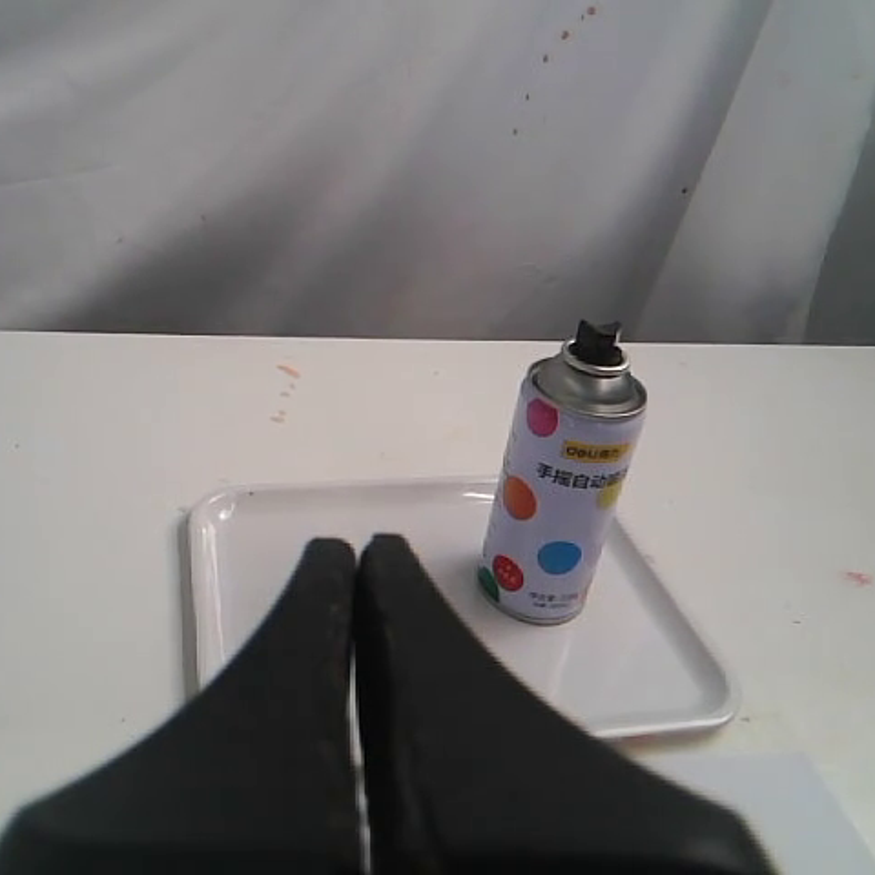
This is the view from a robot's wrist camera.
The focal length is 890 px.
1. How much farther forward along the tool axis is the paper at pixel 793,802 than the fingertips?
21.6 centimetres in the pointing direction.
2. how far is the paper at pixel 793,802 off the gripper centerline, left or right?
Maybe 19.6 centimetres to the right.
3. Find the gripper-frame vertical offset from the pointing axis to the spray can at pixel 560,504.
Move the gripper 13.4 centimetres down.
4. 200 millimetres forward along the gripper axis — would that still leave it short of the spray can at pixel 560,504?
yes
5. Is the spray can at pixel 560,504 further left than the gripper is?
no
